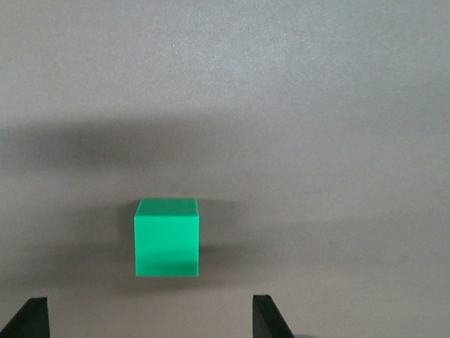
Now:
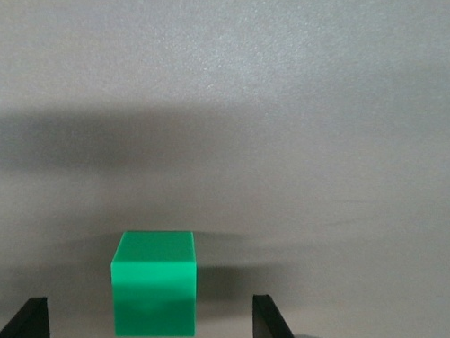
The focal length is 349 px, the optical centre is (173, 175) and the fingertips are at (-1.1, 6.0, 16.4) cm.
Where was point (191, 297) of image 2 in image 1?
[195, 246]
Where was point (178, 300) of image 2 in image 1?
[185, 247]
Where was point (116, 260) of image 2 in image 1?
[137, 215]
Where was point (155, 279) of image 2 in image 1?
[168, 231]
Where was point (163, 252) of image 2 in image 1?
[173, 211]
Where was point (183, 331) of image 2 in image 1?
[189, 271]
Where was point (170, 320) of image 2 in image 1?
[179, 262]
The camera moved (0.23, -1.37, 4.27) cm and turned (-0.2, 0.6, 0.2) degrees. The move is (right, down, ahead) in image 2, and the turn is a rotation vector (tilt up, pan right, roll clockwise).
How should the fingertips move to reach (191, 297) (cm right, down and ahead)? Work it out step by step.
Same point in image 1: (195, 246)
Lens distortion: small
Corrected for the turn = (195, 246) rotated by (0.2, -0.6, -0.2) degrees = (192, 245)
Disparity in y = 245 - 297 = -52 px
Pixels from centre = 245 - 175 = 70 px
Depth = (focal length * move down - pixels from centre * move ahead) / disparity = (349 * (-1.37) - 70 * 4.27) / (-52) = (-478.13 - 298.9) / (-52) = -777.03 / (-52) = 14.9 cm
Right of the camera = (x - centre x) * depth / focal length = (191 - 173) * 14.9 / 349 = 0.8 cm
Down from the camera = (y - centre y) * depth / focal length = (297 - 175) * 14.9 / 349 = 5.2 cm
From the fingertips = (right, down, depth) - fingertips = (0.8, 5.2, 14.9) - (-1.1, 6.0, 16.4) = (1.9, -0.8, -1.5) cm
Is that point where the fingertips would close? yes
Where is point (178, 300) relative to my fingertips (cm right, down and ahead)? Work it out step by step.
Same point in image 1: (185, 247)
Lens distortion: small
Corrected for the turn = (185, 247) rotated by (0.2, -0.6, -0.2) degrees = (182, 246)
Disparity in y = 246 - 300 = -54 px
Pixels from centre = 246 - 175 = 71 px
Depth = (focal length * move down - pixels from centre * move ahead) / disparity = (349 * (-1.37) - 71 * 4.27) / (-54) = (-478.13 - 303.17) / (-54) = -781.3 / (-54) = 14.5 cm
Right of the camera = (x - centre x) * depth / focal length = (178 - 173) * 14.5 / 349 = 0.2 cm
Down from the camera = (y - centre y) * depth / focal length = (300 - 175) * 14.5 / 349 = 5.2 cm
From the fingertips = (right, down, depth) - fingertips = (0.2, 5.2, 14.5) - (-1.1, 6.0, 16.4) = (1.3, -0.8, -1.9) cm
Is that point where the fingertips would close? yes
